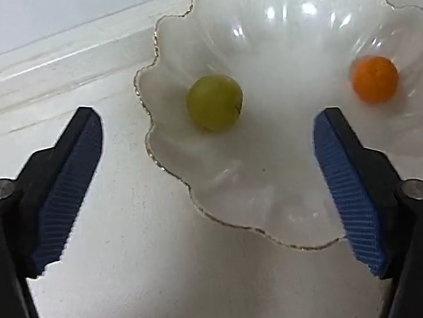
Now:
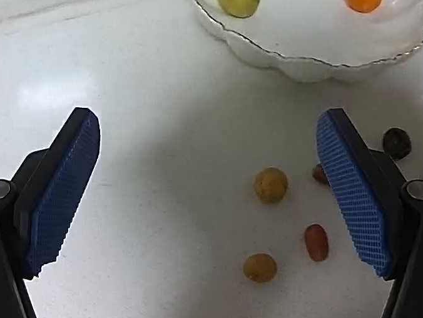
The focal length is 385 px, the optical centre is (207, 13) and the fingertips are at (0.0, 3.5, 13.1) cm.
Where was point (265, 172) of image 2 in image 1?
out of view
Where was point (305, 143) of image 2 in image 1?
[297, 302]
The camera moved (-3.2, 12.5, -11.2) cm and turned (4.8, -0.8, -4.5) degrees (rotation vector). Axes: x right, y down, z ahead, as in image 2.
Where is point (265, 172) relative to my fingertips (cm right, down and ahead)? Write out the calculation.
Match in image 1: out of view, so can't triangulate
Depth by eye ≈ 27.6 cm
Right of the camera ≈ 4.5 cm
Down from the camera ≈ 12.2 cm
From the fingertips = (right, down, depth) - fingertips = (4.5, 12.2, 27.6) - (0.0, 3.5, 13.1) = (4.5, 8.7, 14.5) cm
Would the fingertips close on that exact spot? no
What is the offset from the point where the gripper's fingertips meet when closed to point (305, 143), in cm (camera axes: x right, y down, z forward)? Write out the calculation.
Match in image 1: (297, 302)
Lens distortion: too large to triangulate
Depth by eye ≈ 31.9 cm
Right of the camera ≈ 8.7 cm
Down from the camera ≈ 11.5 cm
From the fingertips = (right, down, depth) - fingertips = (8.7, 11.5, 31.9) - (0.0, 3.5, 13.1) = (8.7, 8.0, 18.8) cm
Would the fingertips close on that exact spot? no
